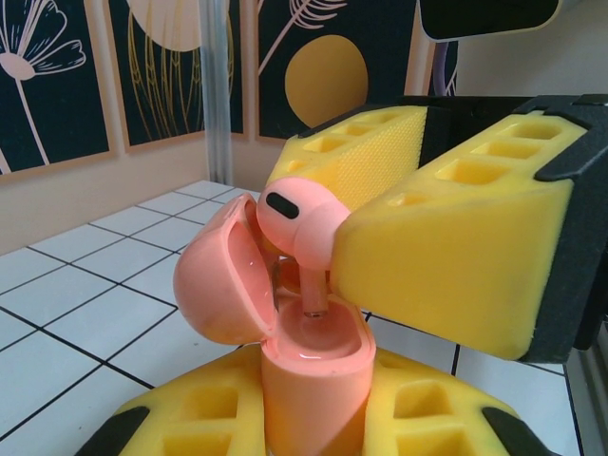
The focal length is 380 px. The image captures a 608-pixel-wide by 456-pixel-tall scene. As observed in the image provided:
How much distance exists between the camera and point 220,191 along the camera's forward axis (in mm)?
813

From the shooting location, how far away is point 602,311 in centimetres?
10.2

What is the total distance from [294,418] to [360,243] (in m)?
0.032

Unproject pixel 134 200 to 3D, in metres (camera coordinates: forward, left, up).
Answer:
(0.717, 0.321, 0.056)

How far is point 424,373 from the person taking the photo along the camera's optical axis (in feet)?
0.236

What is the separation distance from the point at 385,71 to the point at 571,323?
0.684 meters

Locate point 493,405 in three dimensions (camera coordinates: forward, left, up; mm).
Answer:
(63, -32, -30)

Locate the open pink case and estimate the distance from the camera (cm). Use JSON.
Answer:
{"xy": [309, 375], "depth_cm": 6.0}

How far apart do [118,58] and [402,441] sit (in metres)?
0.727

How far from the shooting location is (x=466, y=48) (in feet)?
0.419

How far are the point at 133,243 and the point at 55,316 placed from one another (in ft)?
0.593

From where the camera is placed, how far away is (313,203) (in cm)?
6.9

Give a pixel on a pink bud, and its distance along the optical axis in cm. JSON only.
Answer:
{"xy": [296, 220], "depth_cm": 6.9}

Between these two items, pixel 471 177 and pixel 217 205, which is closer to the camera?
pixel 471 177

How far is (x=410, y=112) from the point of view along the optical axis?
0.109 m

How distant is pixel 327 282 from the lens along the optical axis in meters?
0.076

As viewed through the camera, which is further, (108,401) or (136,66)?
(136,66)

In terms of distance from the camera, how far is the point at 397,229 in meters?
0.062

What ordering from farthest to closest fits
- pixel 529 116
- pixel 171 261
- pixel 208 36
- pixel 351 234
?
pixel 208 36 > pixel 171 261 > pixel 529 116 > pixel 351 234
